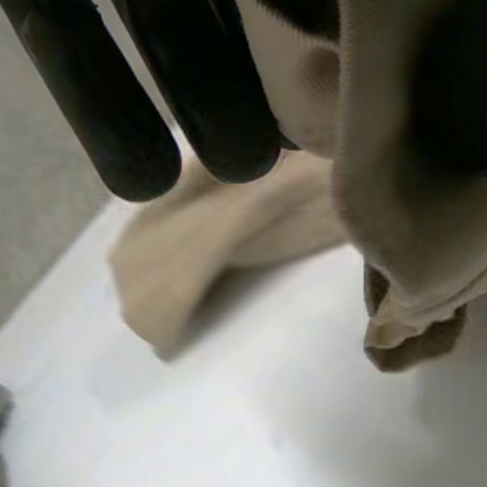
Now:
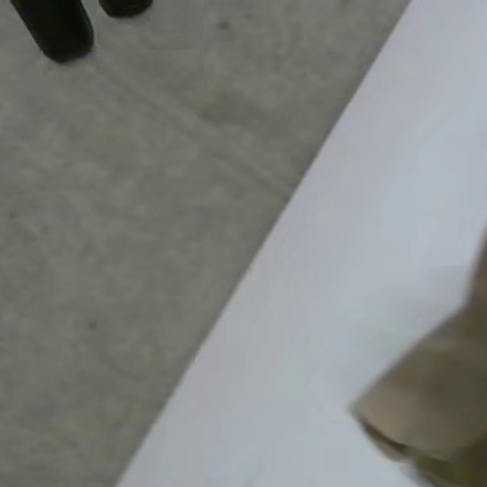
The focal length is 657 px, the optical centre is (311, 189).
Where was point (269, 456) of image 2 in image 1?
[67, 350]
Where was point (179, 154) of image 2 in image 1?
[47, 99]
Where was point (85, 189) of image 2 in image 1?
out of view
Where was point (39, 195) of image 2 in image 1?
out of view
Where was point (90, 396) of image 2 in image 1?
out of view
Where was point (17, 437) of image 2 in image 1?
out of view
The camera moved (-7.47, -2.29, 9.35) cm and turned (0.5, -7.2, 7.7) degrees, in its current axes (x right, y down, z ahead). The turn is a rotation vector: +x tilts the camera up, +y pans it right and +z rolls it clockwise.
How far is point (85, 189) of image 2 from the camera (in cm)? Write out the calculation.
Same point in image 1: out of view, so can't triangulate
Depth by eye ≈ 59.5 cm
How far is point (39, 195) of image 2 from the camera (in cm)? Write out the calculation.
Same point in image 1: out of view, so can't triangulate
Depth by eye ≈ 58.0 cm
